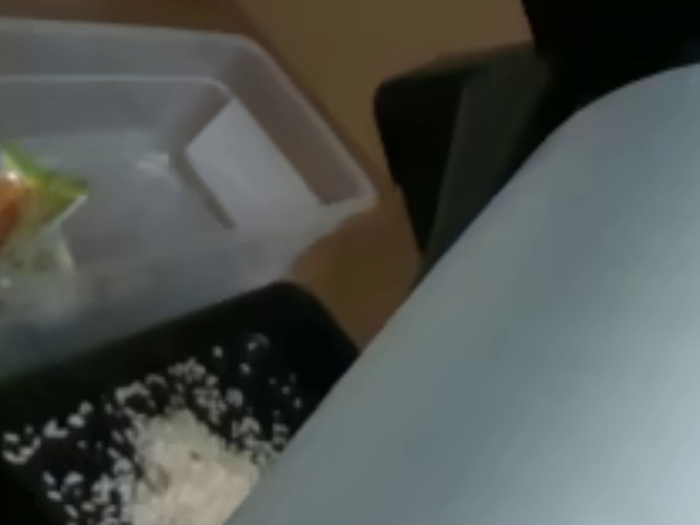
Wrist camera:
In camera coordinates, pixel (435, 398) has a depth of 0.084 metres.
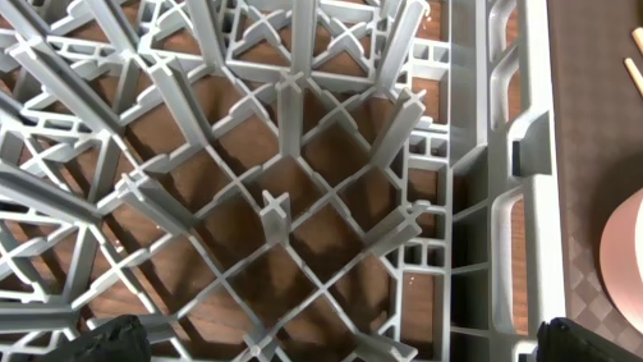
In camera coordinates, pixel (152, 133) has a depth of 0.261 metres.
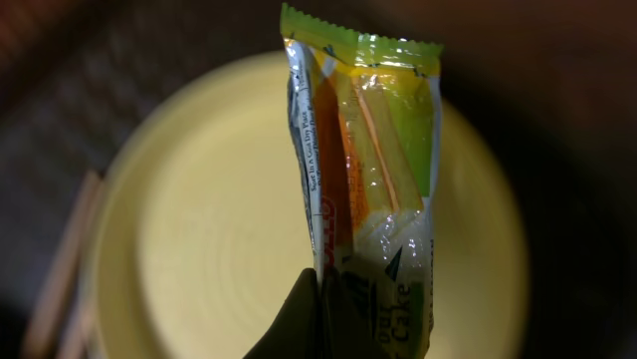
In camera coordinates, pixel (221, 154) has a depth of 0.147 metres.
